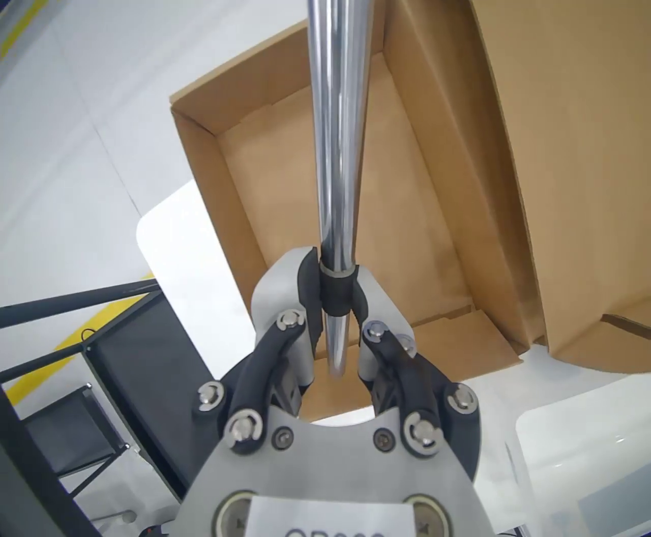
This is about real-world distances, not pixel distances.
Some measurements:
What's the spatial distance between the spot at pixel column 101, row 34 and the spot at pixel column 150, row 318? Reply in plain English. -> Between the spot at pixel column 101, row 34 and the spot at pixel column 150, row 318, the distance is 135.7 cm.
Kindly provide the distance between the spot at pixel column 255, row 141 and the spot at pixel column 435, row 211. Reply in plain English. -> In the real scene, the spot at pixel column 255, row 141 and the spot at pixel column 435, row 211 are separated by 21.4 cm, point to point.
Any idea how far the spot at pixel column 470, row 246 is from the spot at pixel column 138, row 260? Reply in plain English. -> The spot at pixel column 470, row 246 and the spot at pixel column 138, row 260 sit about 127.5 cm from each other.
